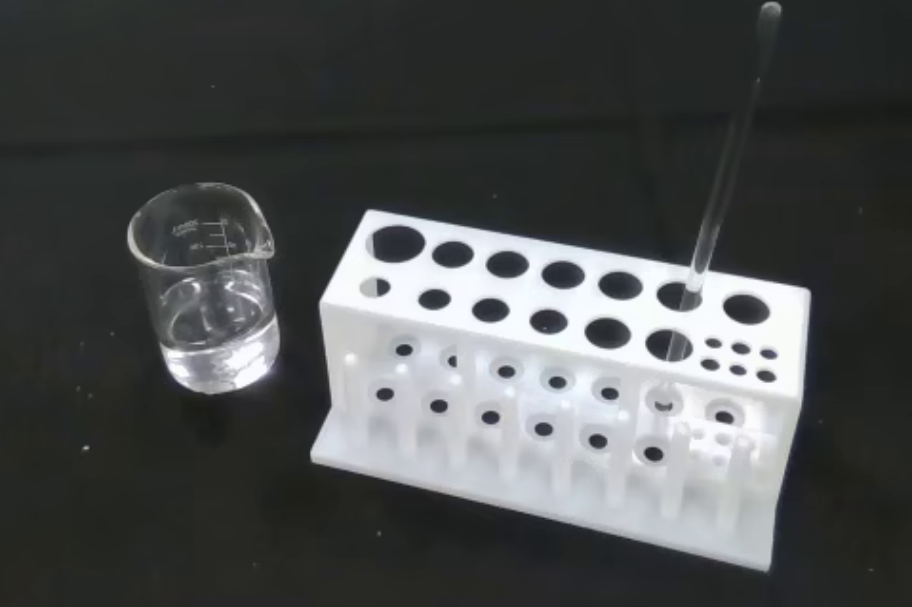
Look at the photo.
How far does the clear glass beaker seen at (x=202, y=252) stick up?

~9.6 cm.

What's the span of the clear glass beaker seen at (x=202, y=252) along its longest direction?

~11.4 cm.

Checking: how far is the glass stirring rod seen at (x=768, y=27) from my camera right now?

~46.4 cm.

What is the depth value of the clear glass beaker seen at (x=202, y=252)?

~63.8 cm.

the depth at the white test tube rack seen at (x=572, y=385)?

~54.7 cm.

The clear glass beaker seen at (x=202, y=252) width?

~6.2 cm.

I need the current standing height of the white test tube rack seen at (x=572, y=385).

~9.1 cm.

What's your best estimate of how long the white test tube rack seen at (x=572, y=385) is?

~22.8 cm.

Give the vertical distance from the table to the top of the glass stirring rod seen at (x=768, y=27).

~24.9 cm.

